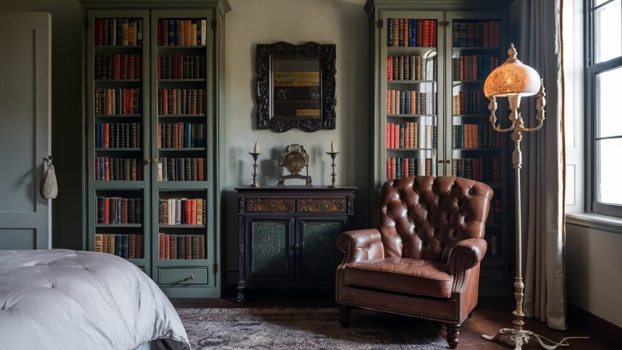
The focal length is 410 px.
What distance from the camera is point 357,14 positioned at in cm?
381

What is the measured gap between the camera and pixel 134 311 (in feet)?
5.79

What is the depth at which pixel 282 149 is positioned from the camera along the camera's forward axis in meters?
3.81

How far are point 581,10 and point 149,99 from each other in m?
3.38

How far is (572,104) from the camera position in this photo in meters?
2.98

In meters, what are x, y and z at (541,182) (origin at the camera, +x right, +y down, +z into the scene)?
(1.64, 0.05, 2.92)

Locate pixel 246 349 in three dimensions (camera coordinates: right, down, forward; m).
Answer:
(-0.38, 1.03, 2.43)

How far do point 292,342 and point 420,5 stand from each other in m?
2.82

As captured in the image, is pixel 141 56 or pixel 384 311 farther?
pixel 141 56

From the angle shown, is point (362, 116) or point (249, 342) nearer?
point (249, 342)

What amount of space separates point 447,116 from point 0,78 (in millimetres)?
3667

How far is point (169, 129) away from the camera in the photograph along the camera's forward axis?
3.46 meters

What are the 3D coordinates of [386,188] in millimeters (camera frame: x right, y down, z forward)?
(591, 105, 3221)

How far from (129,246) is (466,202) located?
2.72 metres

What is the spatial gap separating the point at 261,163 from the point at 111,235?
1.42m

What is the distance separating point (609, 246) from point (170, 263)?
3.15 metres

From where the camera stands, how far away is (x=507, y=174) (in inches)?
137

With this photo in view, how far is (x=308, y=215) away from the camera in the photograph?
3.38m

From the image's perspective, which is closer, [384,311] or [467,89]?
[384,311]

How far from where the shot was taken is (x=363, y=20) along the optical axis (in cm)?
381

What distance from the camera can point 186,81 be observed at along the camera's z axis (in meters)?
3.52
